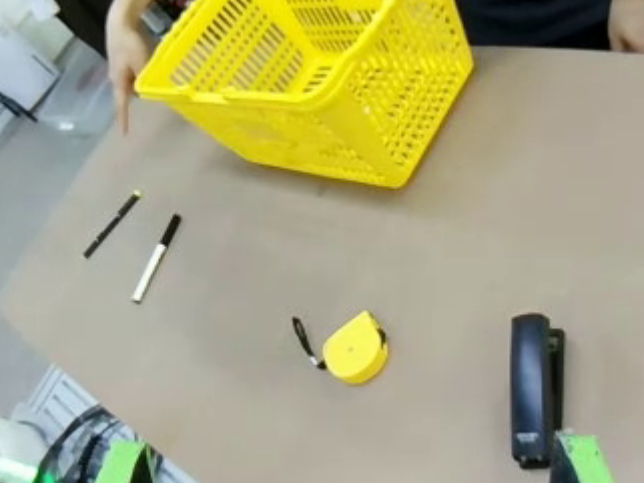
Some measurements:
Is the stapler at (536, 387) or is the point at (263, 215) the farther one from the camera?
the point at (263, 215)

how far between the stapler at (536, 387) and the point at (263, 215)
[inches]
18.1 inches

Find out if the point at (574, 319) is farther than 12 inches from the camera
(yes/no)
yes

